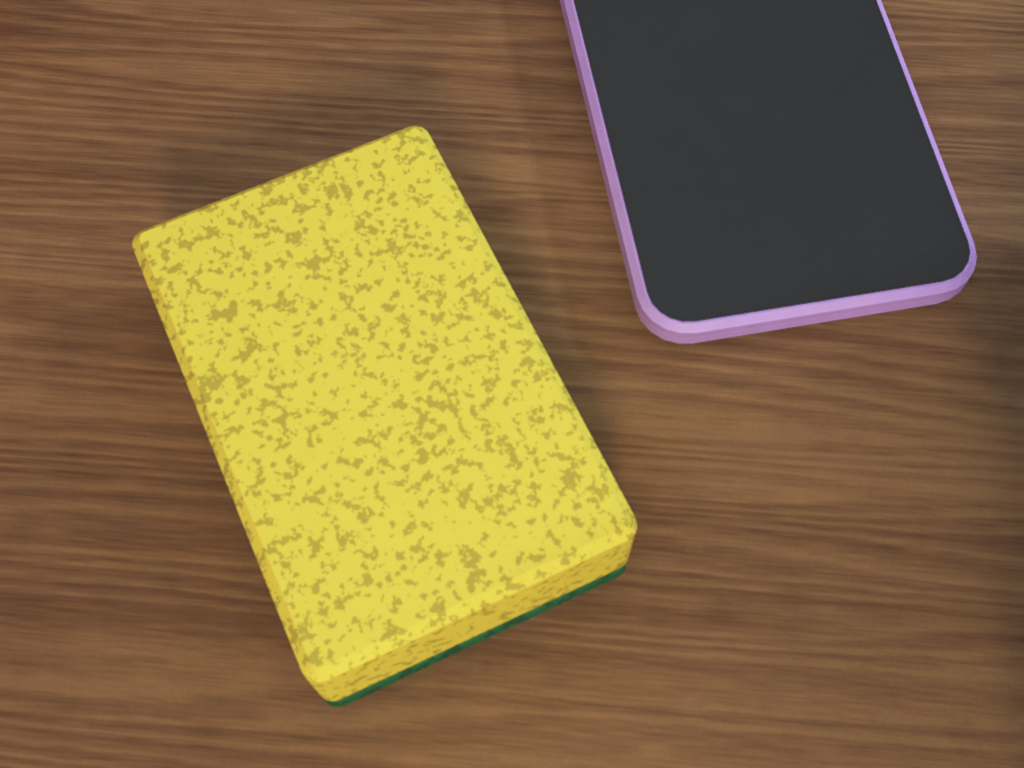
Operator: How long is the sponge at its longest point? Answer in meters. Tell me briefly.
Robot: Somewhere around 0.102 m.
Operator: Looking at the sponge, how wide is it? Answer in meters. Tell me briefly.
Robot: Best guess: 0.064 m.
Operator: How far away does the sponge sit from the point where this was shot? Answer in meters. Tell me briefly.
Robot: Around 0.230 m.
